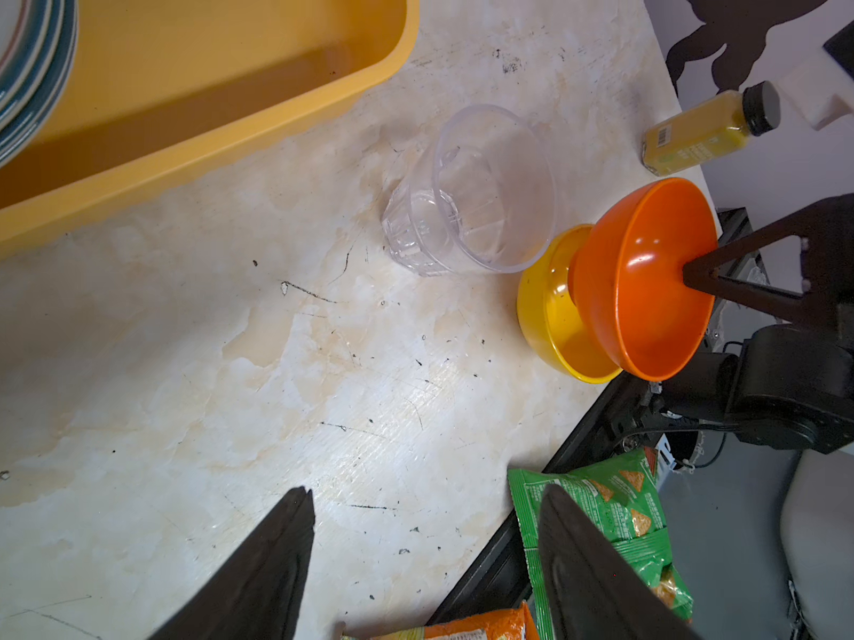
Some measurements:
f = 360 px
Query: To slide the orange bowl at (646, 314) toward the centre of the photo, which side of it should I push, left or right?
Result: Right
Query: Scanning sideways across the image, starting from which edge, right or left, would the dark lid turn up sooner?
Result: Right
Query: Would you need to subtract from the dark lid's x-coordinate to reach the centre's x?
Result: Yes
